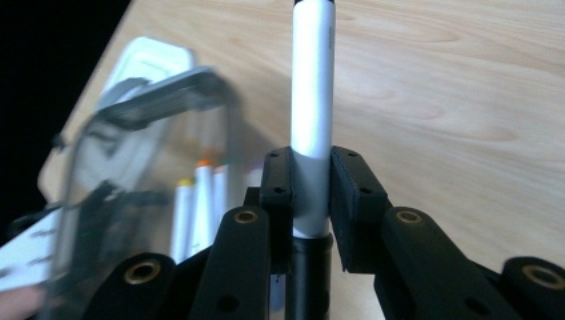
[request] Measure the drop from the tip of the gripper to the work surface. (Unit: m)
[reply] The tips are 0.144 m up.
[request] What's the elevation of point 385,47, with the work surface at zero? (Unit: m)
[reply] It's 0.000 m up.
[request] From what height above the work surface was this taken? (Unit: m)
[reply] It's 0.246 m up.
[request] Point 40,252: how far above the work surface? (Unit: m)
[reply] Its height is 0.121 m.
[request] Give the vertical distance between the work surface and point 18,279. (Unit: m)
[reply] It's 0.129 m up.
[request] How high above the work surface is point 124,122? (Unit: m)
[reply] It's 0.112 m up.
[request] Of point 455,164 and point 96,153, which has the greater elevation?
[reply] It's point 96,153.
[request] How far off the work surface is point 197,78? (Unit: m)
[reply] It's 0.126 m up.
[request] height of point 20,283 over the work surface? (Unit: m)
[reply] It's 0.127 m up.
